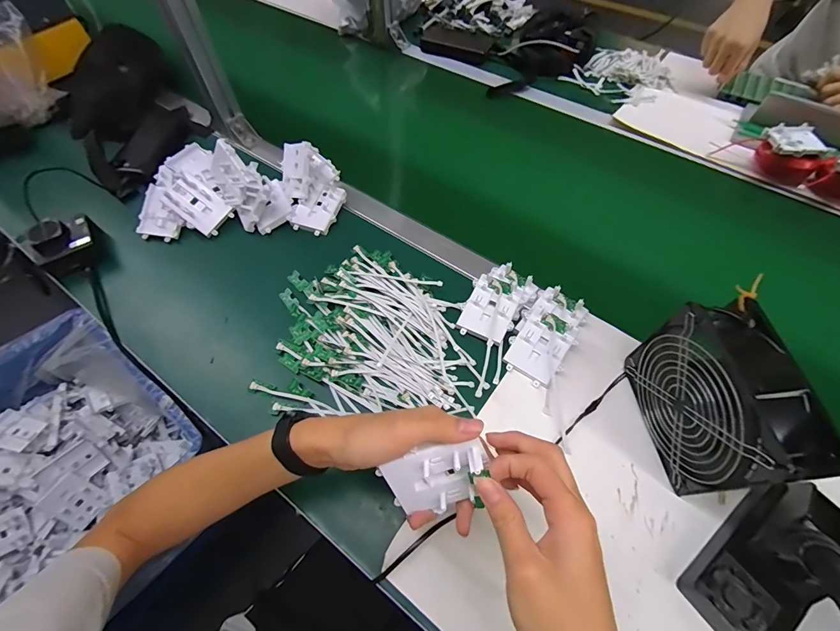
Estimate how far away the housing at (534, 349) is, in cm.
46.7
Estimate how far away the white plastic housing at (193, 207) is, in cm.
56.7
